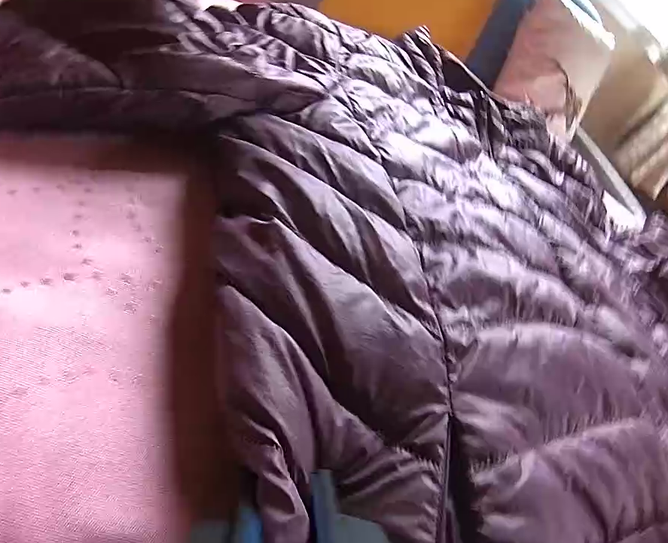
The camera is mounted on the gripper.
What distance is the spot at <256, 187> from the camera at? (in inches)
6.4 inches
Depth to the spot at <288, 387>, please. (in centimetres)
11.6 centimetres
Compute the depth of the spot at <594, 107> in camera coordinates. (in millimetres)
1518 millimetres
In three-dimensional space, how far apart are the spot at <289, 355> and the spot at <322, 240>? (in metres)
0.047 metres
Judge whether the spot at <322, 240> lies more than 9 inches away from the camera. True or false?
false
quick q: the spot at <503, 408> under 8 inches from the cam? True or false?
true
